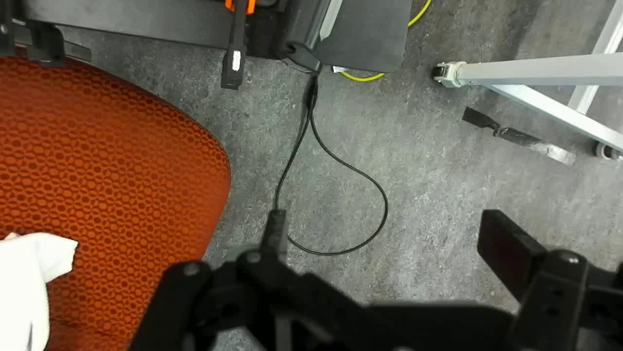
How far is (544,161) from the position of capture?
150.5 cm

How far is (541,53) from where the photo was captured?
1376 millimetres

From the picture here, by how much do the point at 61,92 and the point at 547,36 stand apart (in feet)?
5.151

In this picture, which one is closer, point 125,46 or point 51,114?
point 51,114

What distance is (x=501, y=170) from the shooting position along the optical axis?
1459 mm

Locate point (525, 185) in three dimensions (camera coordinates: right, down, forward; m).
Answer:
(0.899, 0.036, 1.509)

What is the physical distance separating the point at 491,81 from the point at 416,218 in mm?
568

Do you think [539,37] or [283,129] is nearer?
[283,129]

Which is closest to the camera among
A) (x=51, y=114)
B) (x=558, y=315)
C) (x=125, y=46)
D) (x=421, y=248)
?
(x=558, y=315)

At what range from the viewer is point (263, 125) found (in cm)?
117.4

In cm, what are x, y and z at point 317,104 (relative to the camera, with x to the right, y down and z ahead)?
(1.4, -24.5, 120.4)

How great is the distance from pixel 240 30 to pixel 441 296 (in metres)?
1.472

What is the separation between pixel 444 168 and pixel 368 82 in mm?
460

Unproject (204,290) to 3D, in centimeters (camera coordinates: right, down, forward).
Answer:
(-3.1, 3.2, 10.1)

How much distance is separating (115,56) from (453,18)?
3.627 ft

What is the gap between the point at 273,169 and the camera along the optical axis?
1.215m

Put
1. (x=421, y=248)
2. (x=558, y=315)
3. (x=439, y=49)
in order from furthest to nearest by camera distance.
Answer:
(x=421, y=248), (x=439, y=49), (x=558, y=315)

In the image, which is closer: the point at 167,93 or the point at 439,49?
the point at 167,93

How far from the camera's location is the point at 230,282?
0.367 feet

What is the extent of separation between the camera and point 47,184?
623 mm

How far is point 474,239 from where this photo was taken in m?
1.500

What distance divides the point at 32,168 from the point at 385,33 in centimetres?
61.3

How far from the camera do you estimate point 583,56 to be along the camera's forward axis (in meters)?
0.794
